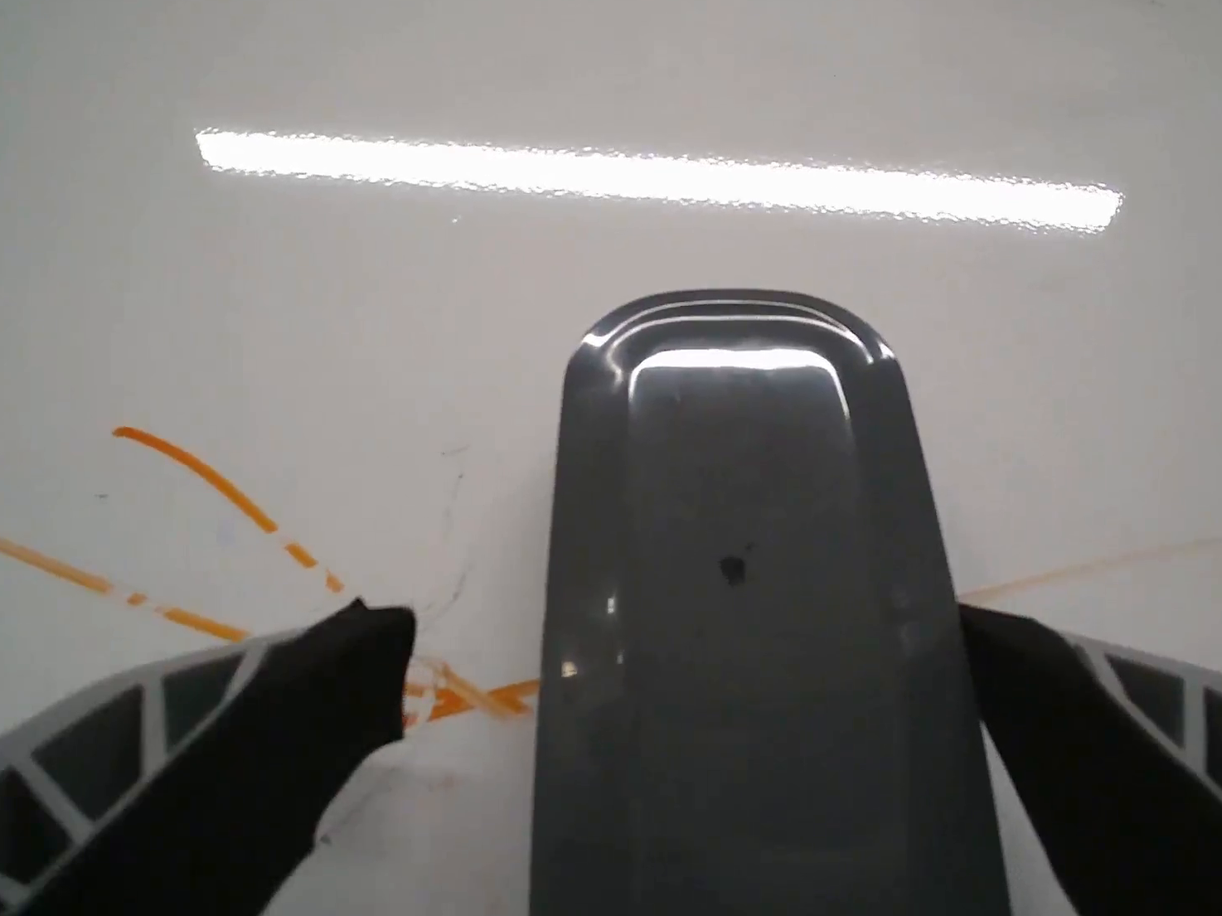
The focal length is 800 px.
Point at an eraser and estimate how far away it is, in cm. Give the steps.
Pixel: (749, 737)
Opposite edges: (537, 721), (980, 721)
Apparent span = 980 - 537 = 443 px
True span ≈ 5.4 cm
Depth = focal length · true span / apparent span = 800 · 5.4 / 443 = 9.8 cm
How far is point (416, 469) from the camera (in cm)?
15.0
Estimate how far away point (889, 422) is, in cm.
12.0
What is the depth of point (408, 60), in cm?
22.9
